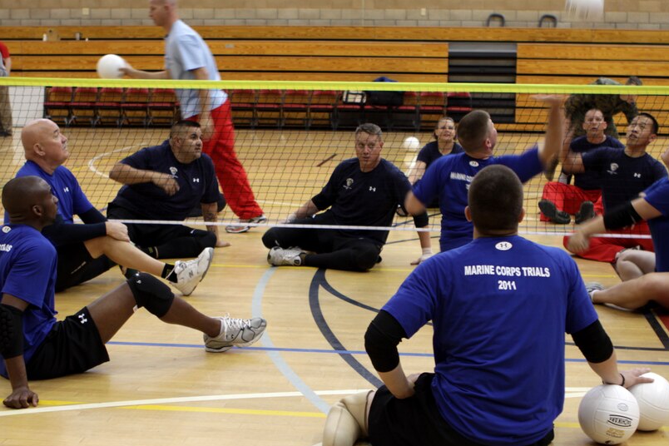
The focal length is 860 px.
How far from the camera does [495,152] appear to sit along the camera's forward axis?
14116mm

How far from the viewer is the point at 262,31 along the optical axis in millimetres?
20048

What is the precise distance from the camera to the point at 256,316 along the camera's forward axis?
20.7ft

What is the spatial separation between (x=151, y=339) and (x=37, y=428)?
4.95 feet

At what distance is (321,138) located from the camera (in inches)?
710

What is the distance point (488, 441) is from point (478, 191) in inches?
42.3

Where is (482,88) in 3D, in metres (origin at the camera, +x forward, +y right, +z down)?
(7.65, 1.31, -1.19)

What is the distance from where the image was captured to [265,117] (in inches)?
744

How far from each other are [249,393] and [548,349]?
1916 mm

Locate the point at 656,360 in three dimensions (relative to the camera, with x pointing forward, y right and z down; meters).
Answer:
(5.44, 2.06, 0.88)

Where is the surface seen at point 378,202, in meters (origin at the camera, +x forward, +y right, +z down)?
(7.94, 0.40, -0.19)

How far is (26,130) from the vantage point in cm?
632

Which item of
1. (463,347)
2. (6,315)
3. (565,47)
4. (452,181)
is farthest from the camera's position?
(565,47)

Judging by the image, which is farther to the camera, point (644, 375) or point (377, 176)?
point (377, 176)

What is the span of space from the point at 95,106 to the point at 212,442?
15647 mm

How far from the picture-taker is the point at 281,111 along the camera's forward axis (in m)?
18.6

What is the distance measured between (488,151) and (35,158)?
328cm

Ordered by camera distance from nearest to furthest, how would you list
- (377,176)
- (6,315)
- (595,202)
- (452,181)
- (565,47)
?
1. (6,315)
2. (452,181)
3. (377,176)
4. (595,202)
5. (565,47)

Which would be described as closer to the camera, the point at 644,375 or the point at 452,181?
the point at 644,375

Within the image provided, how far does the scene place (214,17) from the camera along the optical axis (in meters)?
20.6

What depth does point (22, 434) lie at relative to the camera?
4.28 metres

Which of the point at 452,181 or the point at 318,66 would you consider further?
the point at 318,66

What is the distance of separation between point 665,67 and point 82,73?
13176 millimetres
